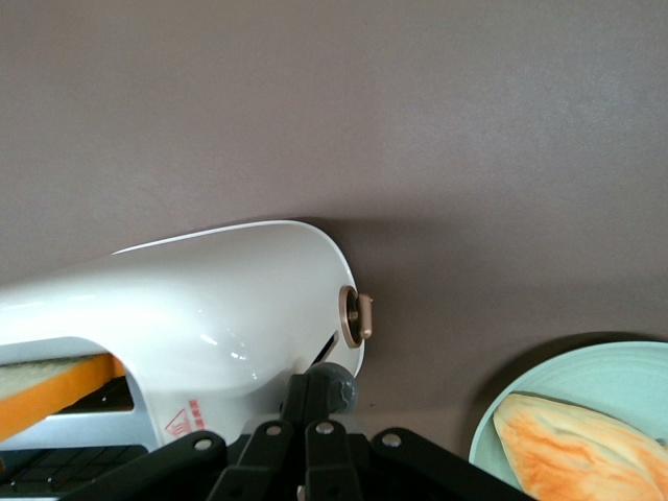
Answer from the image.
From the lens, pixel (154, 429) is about 15.6 centimetres away.
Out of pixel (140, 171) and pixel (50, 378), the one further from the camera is pixel (140, 171).
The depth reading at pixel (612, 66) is 23.3 centimetres.
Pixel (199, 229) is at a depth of 31.8 centimetres.
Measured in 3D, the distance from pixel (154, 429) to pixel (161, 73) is 25.8 centimetres.
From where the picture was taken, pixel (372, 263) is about 29.0 centimetres away.
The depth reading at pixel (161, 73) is 30.2 centimetres.
